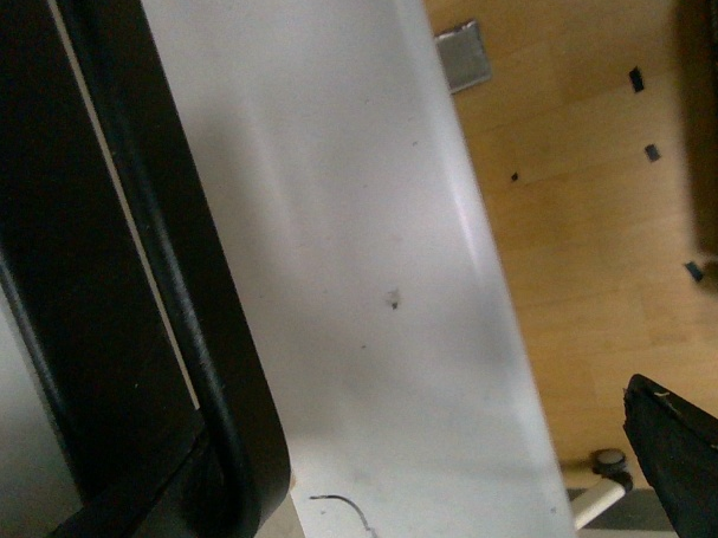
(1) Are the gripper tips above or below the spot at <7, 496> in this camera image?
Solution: above
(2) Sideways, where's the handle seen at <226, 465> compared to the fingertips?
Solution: 3.6cm left
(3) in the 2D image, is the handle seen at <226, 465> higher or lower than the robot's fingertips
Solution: lower
